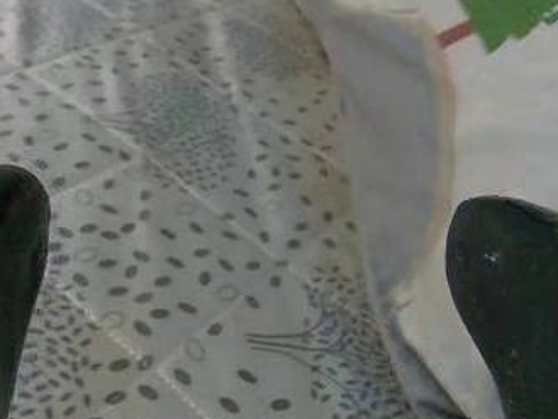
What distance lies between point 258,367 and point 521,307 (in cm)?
22.0

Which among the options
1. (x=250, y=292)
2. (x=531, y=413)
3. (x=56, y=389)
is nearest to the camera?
(x=531, y=413)

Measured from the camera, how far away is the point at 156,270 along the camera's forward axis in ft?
1.059

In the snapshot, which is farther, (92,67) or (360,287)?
(92,67)

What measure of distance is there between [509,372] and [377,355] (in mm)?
238

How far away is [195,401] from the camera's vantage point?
0.279 m

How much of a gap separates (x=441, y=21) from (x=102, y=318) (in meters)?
0.212

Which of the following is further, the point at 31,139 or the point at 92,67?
the point at 92,67

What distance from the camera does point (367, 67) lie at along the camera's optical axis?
0.369m

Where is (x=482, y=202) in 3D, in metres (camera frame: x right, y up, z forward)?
(0.030, 0.001, 0.107)

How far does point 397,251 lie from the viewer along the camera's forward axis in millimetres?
305

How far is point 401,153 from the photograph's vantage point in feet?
1.066

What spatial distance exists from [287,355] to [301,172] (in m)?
0.140

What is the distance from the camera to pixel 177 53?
48.2 cm

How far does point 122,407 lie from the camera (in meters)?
0.268

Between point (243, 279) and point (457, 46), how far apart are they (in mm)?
147

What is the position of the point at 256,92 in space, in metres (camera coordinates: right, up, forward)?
(-0.015, 0.081, 0.474)

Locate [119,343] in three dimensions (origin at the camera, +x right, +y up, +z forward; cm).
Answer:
(-6.7, -5.6, 28.8)

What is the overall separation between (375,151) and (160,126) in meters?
0.137

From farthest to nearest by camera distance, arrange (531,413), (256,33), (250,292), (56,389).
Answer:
(256,33)
(250,292)
(56,389)
(531,413)

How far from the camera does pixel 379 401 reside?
11.99 inches

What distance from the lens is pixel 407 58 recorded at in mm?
342

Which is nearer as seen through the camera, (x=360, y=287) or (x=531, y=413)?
(x=531, y=413)
